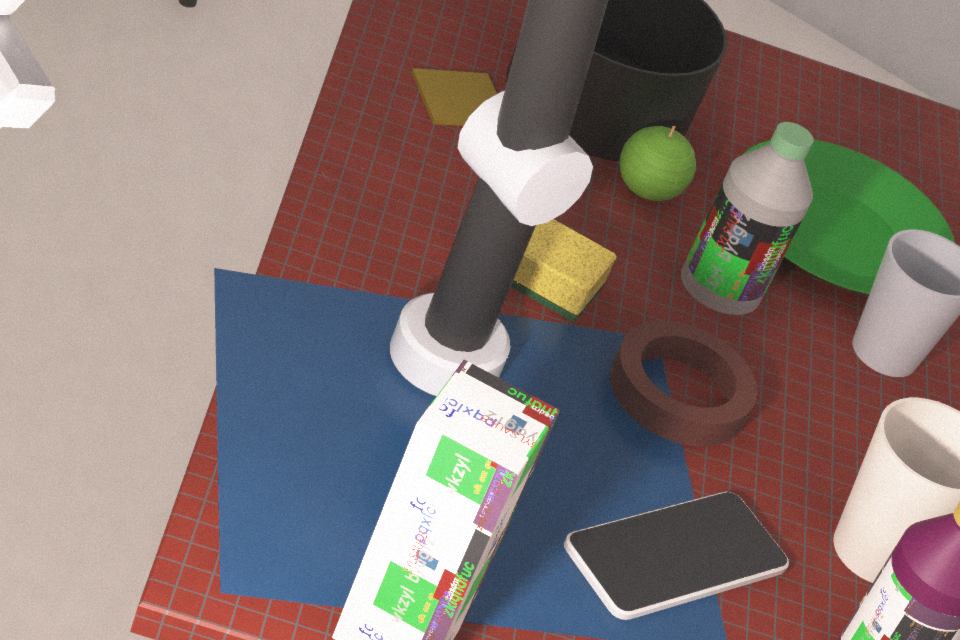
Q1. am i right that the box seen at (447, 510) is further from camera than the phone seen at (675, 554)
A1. no

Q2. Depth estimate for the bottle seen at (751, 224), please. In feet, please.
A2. Around 5.6 ft.

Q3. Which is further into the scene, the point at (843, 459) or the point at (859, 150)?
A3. the point at (859, 150)

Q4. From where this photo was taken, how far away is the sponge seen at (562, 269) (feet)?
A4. Around 5.6 ft.

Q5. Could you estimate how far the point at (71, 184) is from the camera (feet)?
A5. I'd estimate 10.0 ft.

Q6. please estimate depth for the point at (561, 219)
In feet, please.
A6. Around 5.9 ft.

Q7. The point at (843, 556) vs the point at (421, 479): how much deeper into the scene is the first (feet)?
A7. 1.0 ft.

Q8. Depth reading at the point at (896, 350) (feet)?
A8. Maybe 5.8 ft.

